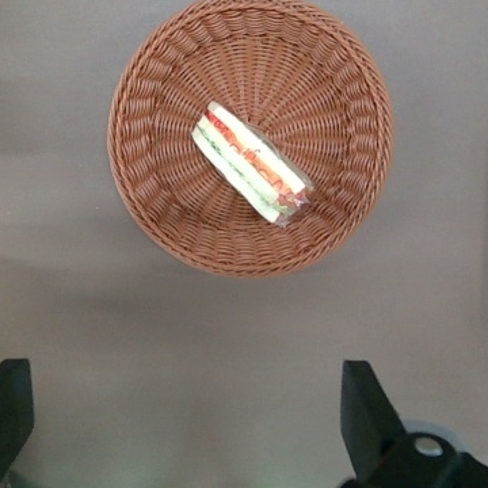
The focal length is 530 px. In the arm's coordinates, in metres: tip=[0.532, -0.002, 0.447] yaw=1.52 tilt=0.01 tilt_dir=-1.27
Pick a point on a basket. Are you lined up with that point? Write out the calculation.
Basket: at (160, 206)
Where the gripper would land: (220, 181)
Error right in the picture ≈ -0.067 m
Error up in the picture ≈ -0.026 m
Picture right, in the arm's axes = (cos(yaw), sin(yaw)) = (cos(1.52), sin(1.52)) = (0.051, 0.999)
Picture up, in the arm's axes = (-sin(yaw), cos(yaw)) = (-0.999, 0.051)
Move = error right × picture right + error up × picture up = -0.067 × (0.051, 0.999) + (-0.026) × (-0.999, 0.051) = (0.023, -0.068) m
New position = tip + move = (0.532, -0.002) + (0.023, -0.068) = (0.555, -0.070) m
Length of the move = √(0.023² + (-0.068)²) = 0.072 m
Lined up (within 0.02 m)? 0.072 ≥ 0.02, so no
